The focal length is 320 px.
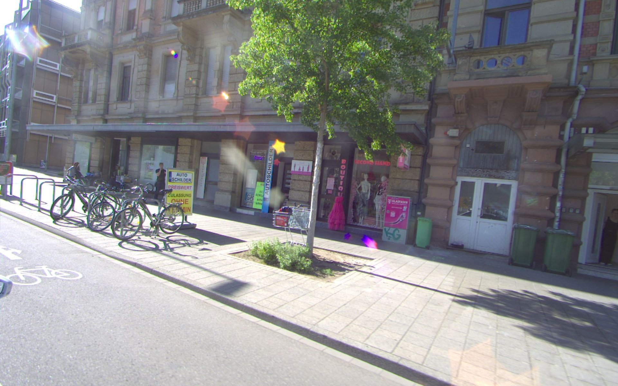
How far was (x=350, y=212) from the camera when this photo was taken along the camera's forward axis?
40.2 feet

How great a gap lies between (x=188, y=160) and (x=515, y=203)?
538 inches

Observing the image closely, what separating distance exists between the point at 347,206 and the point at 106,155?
54.2 ft

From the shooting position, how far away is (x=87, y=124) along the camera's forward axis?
68.5 ft

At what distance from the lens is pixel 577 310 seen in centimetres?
510

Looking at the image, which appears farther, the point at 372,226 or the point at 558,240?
the point at 372,226

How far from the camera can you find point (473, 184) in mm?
9565

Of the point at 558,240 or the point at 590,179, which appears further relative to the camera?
the point at 590,179

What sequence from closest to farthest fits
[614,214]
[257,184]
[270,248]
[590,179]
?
[270,248], [590,179], [614,214], [257,184]

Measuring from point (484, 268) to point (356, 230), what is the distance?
4463mm

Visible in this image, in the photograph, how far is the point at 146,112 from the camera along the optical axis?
694 inches

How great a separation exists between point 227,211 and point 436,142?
8.99m

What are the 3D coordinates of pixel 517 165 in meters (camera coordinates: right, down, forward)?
(5.87, -0.98, 8.99)

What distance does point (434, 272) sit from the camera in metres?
6.59

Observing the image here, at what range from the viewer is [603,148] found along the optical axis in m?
7.75

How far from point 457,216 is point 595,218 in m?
3.64

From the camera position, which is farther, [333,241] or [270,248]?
[333,241]

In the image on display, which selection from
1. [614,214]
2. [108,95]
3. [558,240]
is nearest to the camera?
[558,240]

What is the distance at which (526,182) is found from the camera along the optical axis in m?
8.69

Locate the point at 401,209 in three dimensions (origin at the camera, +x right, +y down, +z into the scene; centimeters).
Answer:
(285, 24, 991)

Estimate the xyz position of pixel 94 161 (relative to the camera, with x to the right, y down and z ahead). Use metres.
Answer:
(-13.51, -2.39, 19.86)

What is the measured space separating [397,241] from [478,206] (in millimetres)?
2549

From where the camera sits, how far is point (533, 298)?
17.9 feet
